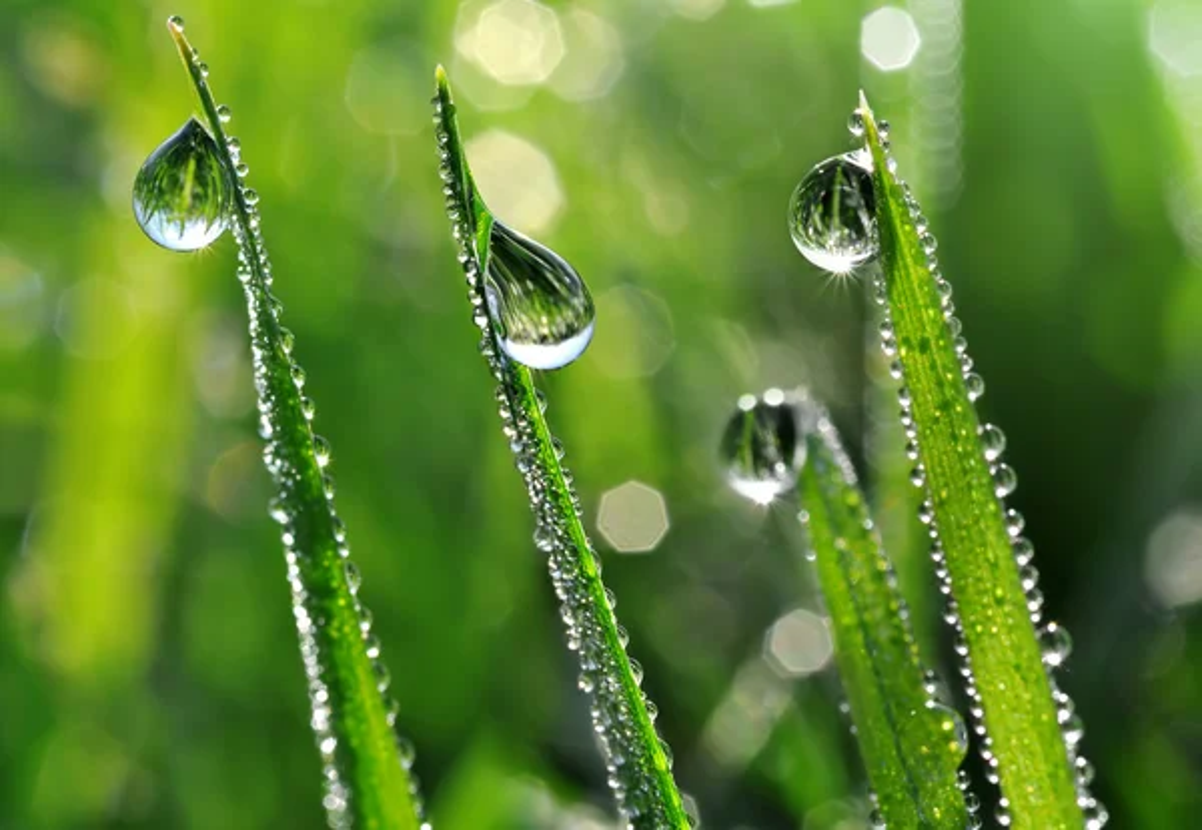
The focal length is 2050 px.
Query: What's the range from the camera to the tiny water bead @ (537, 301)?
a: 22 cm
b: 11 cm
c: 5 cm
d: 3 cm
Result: c
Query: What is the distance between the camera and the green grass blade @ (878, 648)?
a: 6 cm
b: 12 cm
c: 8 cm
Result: a
